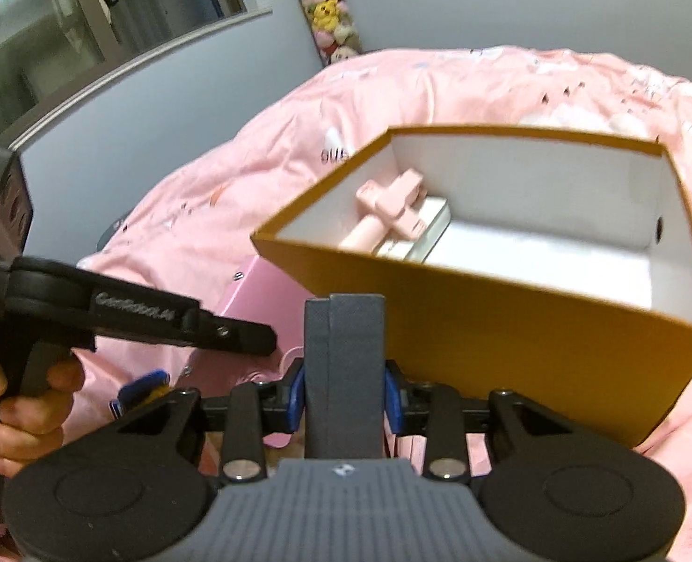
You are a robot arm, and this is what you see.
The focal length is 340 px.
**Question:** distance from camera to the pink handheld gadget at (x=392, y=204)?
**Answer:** about 0.32m

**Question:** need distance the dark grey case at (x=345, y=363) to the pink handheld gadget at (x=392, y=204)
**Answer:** about 0.23m

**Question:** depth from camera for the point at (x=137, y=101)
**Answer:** about 1.10m

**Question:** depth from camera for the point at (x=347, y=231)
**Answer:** about 0.33m

